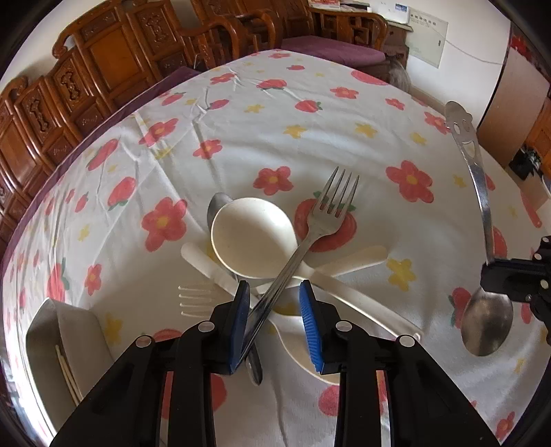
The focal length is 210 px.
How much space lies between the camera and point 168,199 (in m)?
0.193

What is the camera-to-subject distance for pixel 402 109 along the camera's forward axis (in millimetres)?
236

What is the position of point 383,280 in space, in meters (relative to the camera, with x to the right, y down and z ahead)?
(0.079, 0.034, 0.138)

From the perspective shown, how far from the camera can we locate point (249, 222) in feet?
0.490

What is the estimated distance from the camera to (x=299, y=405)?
0.106 meters

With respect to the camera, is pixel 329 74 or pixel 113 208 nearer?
pixel 113 208

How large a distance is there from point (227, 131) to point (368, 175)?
0.170 meters

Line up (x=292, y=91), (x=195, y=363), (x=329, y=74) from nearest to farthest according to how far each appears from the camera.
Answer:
(x=195, y=363) < (x=292, y=91) < (x=329, y=74)

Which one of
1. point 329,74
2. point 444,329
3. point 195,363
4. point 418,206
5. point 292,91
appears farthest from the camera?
point 329,74

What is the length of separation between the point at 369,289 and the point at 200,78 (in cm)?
48.7

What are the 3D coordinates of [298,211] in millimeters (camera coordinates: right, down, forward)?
(19, -19, 171)

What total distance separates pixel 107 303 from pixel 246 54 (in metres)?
0.663

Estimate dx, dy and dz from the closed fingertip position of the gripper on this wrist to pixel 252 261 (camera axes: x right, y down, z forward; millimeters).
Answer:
(-15, -17, 10)

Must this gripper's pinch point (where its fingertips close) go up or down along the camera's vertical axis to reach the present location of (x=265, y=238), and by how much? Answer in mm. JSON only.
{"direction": "up", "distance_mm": 31}

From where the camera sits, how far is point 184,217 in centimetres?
18.1

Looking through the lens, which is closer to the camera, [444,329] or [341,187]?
[444,329]

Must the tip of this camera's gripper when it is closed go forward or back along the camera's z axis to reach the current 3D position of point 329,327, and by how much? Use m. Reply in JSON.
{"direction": "back", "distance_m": 0.049}

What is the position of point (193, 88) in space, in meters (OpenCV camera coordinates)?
(-0.162, -0.287, 0.323)

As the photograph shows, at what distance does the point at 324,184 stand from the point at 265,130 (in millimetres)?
103

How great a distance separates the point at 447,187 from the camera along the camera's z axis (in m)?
0.168

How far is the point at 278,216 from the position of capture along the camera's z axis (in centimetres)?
15.0

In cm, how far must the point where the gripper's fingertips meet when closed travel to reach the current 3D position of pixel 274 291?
0.4

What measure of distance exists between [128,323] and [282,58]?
547 mm

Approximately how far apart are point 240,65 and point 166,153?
308 millimetres

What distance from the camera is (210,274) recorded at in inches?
5.77

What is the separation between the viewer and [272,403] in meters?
0.108

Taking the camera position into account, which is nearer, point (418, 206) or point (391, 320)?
point (391, 320)
